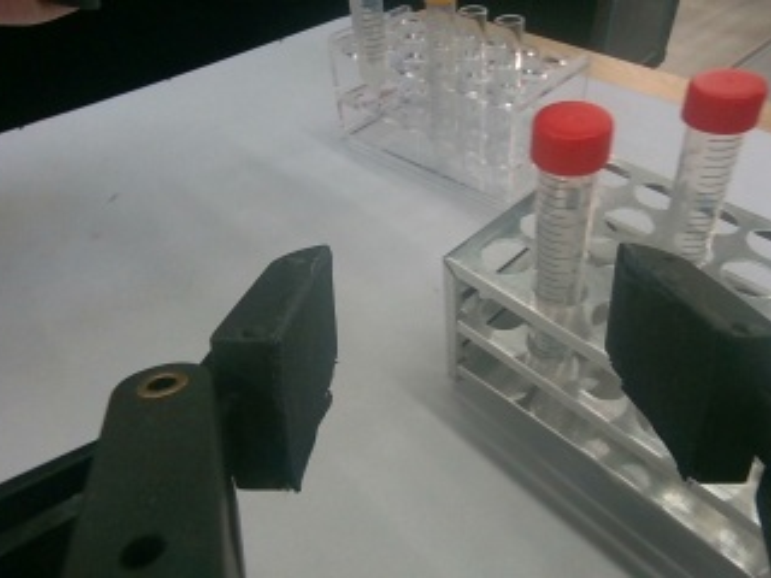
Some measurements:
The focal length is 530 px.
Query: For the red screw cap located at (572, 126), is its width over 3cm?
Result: no
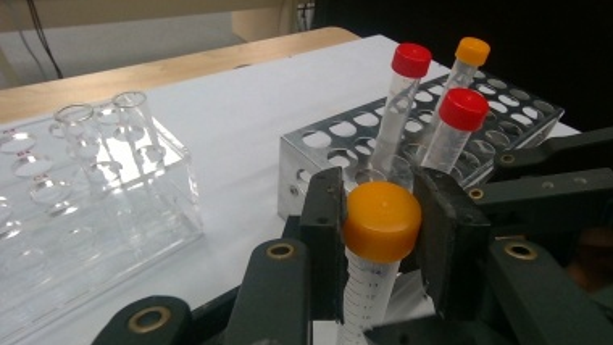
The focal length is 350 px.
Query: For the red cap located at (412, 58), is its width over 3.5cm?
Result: no
